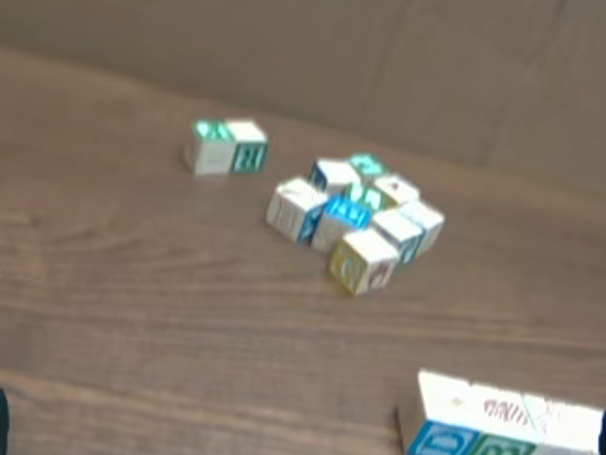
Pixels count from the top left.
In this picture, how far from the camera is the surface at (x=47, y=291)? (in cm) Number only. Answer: 32.8
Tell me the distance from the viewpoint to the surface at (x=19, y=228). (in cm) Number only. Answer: 36.1
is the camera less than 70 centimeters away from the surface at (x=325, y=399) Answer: Yes
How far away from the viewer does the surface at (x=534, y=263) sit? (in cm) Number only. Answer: 51.9
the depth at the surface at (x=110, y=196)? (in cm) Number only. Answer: 41.6
